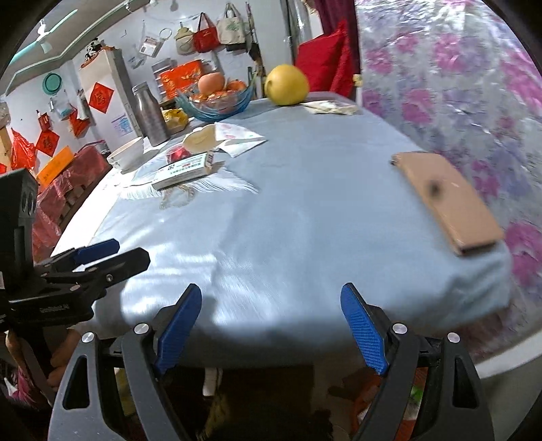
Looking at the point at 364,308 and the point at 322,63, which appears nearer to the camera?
the point at 364,308

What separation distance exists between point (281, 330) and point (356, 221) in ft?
0.399

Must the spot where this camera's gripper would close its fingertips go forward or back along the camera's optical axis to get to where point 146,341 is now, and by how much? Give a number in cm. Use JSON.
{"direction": "back", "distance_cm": 6.5}

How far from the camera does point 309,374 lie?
8.90 inches

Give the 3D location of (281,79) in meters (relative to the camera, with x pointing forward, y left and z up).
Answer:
(0.465, -0.024, 0.413)

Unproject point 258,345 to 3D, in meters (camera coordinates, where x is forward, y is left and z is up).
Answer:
(0.142, 0.011, -0.088)

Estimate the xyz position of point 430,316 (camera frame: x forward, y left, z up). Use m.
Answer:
(0.130, -0.136, -0.074)

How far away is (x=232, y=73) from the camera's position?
1904 mm

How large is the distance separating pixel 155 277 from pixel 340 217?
0.195 m

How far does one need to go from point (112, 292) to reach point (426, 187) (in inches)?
14.62

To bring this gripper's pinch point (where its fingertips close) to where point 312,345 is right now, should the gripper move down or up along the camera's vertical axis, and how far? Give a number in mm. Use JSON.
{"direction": "down", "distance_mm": 51}

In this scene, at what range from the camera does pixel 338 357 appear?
0.150 meters

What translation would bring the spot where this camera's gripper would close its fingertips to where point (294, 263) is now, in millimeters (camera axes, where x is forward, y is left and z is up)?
(42, -17, 9)

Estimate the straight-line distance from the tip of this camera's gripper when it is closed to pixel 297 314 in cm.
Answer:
3.1

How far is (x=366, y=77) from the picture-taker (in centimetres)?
49.6

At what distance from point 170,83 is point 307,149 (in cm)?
216.0

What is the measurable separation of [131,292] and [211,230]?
0.371 ft

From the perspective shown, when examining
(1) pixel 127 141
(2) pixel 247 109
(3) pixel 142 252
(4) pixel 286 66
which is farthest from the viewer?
(1) pixel 127 141

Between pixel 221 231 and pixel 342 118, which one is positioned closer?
pixel 221 231

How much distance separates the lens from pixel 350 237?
17.8 centimetres

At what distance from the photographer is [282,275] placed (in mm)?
165

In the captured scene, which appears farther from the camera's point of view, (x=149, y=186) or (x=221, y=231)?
(x=149, y=186)

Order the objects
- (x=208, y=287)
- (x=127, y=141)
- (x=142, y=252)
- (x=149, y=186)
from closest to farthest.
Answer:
(x=142, y=252), (x=208, y=287), (x=149, y=186), (x=127, y=141)

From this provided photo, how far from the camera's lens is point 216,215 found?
23.2cm

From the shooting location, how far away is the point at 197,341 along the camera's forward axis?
0.145 meters

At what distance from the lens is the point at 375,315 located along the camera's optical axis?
82 mm

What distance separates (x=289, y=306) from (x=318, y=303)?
0.071 ft
